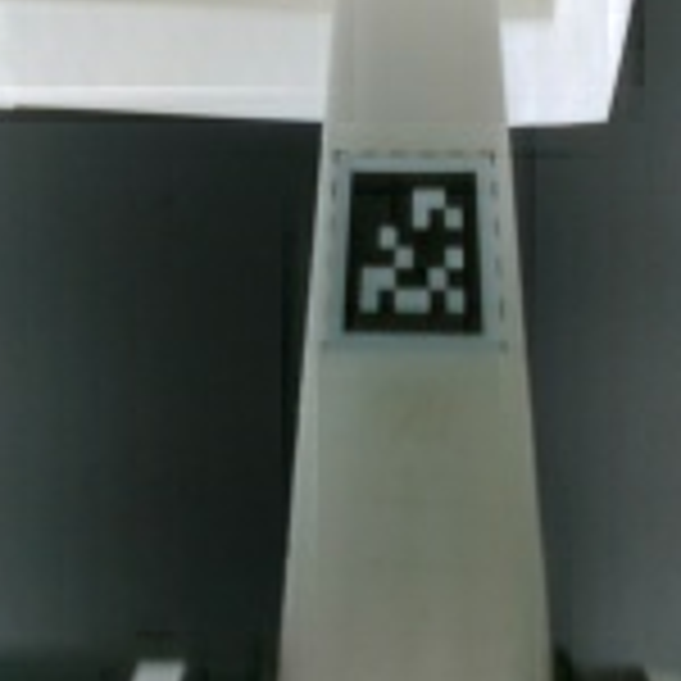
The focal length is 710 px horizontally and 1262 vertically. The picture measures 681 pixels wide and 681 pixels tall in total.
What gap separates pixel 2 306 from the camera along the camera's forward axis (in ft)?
0.95

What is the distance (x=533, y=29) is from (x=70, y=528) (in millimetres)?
261

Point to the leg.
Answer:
[415, 333]

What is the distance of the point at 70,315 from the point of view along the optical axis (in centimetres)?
29.1

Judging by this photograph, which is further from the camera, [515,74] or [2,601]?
[2,601]

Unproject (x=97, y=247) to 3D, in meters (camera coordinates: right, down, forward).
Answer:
(-0.092, -0.020, 0.275)

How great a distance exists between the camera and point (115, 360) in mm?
302

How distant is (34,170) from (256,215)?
0.08 metres

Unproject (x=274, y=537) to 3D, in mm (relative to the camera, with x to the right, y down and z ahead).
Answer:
(-32, 55, 353)

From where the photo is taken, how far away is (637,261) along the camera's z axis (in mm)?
272

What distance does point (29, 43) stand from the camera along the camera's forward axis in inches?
7.98

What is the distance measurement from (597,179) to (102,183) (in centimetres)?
17.8

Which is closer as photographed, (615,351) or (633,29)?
(633,29)

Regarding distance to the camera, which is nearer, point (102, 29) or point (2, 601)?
point (102, 29)

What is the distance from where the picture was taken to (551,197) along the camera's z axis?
10.21 inches

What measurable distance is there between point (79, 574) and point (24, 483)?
45 millimetres

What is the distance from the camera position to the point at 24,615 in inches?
15.18

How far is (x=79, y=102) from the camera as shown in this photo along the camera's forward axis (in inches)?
8.27
